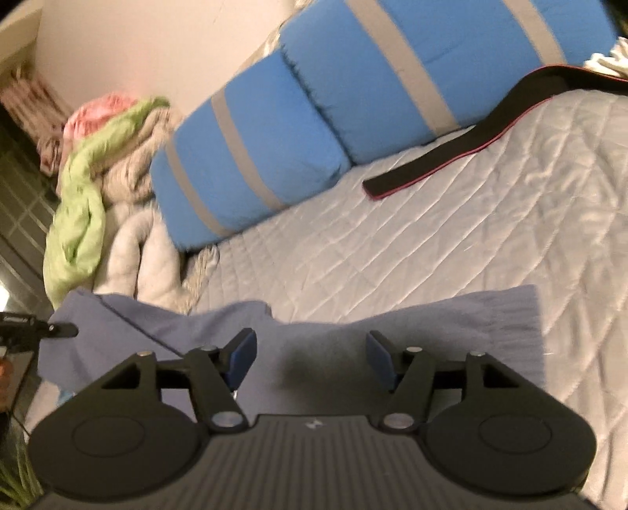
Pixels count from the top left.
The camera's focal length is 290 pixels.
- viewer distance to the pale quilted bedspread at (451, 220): 28.7 cm
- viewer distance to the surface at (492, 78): 28.2 cm
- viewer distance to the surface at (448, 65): 30.5 cm
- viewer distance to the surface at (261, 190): 60.7 cm
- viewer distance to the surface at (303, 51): 40.6 cm
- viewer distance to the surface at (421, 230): 31.4 cm
